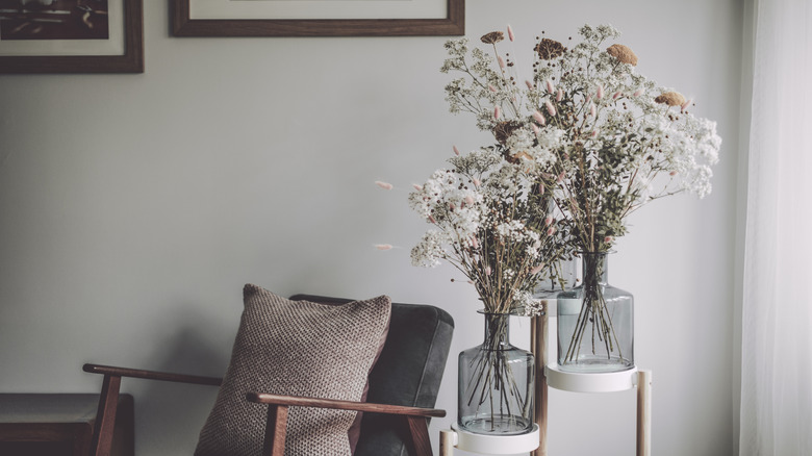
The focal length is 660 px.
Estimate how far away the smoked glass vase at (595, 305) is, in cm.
162.9
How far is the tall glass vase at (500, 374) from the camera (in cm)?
160.2
